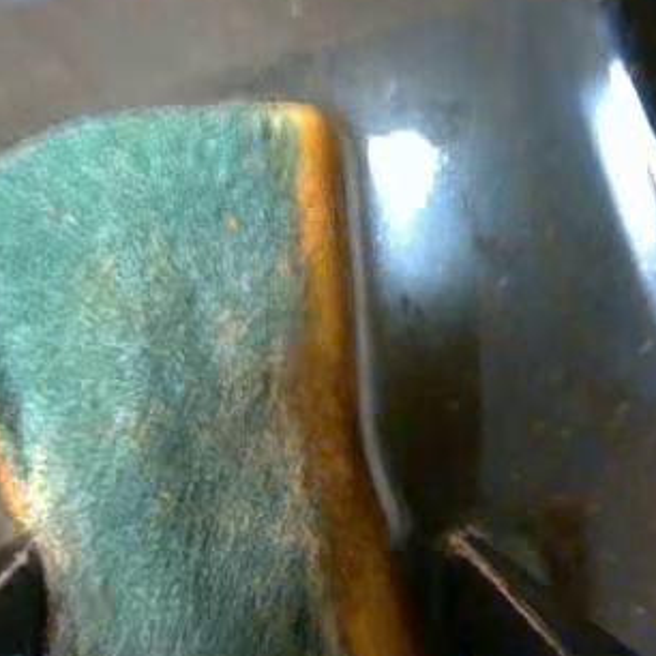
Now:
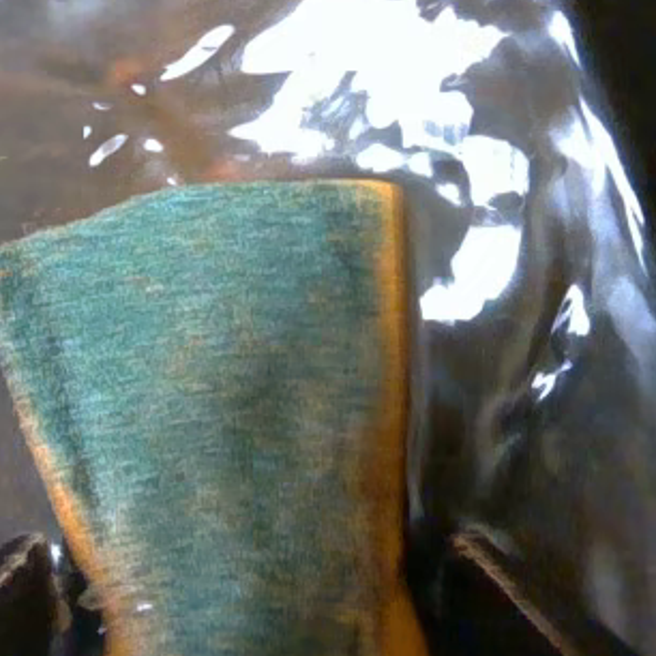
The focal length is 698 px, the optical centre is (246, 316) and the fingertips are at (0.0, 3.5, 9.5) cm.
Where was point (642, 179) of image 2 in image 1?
[644, 79]
